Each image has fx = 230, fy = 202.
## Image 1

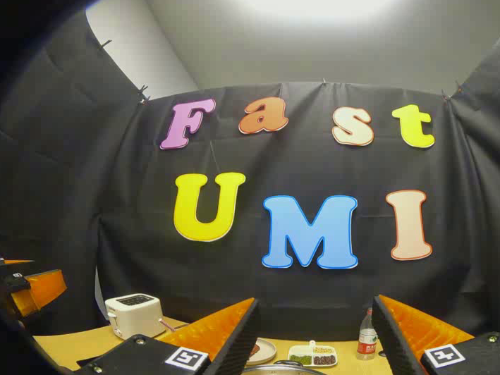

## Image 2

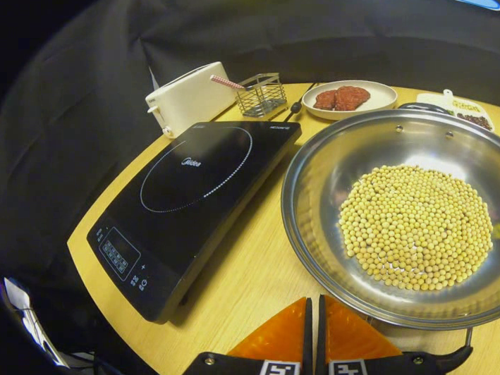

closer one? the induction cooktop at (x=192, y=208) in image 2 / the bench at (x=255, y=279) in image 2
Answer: the bench
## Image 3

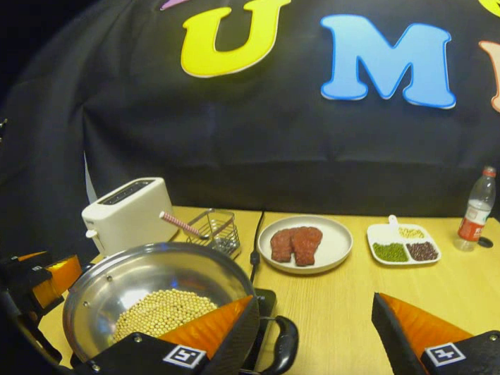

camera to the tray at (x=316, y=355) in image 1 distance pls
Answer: 51.6cm
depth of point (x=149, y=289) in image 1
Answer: 87.9cm
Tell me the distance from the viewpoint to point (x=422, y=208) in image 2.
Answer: 19.0cm
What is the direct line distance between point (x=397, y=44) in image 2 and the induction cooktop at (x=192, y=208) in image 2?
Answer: 58.7cm
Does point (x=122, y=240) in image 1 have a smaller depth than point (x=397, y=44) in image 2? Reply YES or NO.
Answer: NO
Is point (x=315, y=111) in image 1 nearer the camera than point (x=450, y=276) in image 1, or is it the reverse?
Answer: point (x=450, y=276) in image 1
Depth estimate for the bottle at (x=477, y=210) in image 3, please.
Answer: 28.8cm
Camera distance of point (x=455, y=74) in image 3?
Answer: 32.7cm
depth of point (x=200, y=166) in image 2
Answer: 31.8cm
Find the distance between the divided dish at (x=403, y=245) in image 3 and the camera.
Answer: 39.0cm
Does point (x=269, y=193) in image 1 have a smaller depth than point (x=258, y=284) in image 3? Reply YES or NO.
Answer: NO
